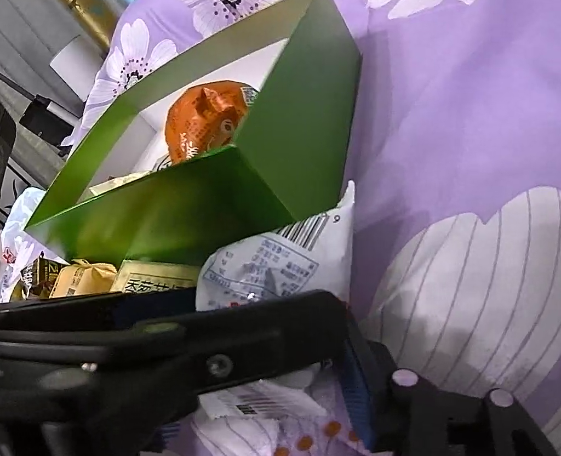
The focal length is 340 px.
In this photo, of the spot at pixel [246, 446] and the spot at pixel [278, 311], the more distant one is the spot at pixel [246, 446].
Of the spot at pixel [86, 61] and the spot at pixel [44, 87], the lower depth value goes to the spot at pixel [86, 61].
In this image, the depth of the spot at pixel [286, 380] is roughly 8.6 cm.
The camera sees the spot at pixel [389, 278] at a depth of 12.5 cm.
Judging by eye, the spot at pixel [10, 355] is 4.5 cm from the camera.
distance from the spot at pixel [44, 87] to the spot at pixel [389, 278] is roughly 180.3 cm
